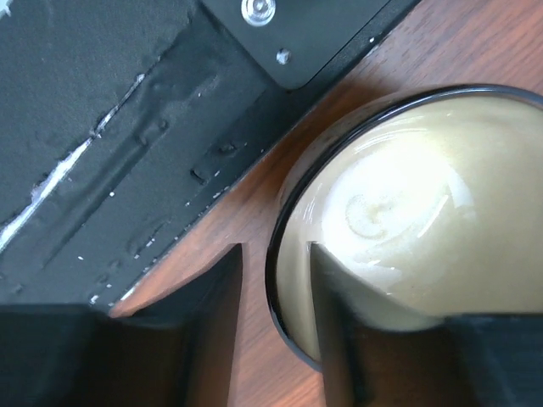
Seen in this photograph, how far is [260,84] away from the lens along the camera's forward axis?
0.477ft

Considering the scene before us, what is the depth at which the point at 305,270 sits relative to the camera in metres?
0.147

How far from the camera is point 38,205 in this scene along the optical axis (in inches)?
6.08

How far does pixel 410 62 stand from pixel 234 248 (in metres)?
0.114

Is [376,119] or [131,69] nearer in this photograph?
[376,119]

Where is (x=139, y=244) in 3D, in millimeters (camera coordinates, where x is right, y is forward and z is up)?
(-72, 172, -19)

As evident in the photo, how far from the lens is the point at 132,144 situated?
149 millimetres

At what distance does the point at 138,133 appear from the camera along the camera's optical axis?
0.147 m

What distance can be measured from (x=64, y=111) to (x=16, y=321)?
133mm

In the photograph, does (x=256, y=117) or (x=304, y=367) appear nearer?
(x=256, y=117)

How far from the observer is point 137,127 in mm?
146

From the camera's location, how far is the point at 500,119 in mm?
120

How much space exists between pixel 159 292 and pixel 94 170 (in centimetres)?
7.7

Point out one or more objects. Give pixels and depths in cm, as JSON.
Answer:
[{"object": "black base rail", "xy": [128, 127], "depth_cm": 14.5}]

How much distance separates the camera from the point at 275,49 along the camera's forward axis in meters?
0.137

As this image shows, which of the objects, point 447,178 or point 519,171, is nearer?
point 519,171

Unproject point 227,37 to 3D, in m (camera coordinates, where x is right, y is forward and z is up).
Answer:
(-0.021, 0.135, 0.070)
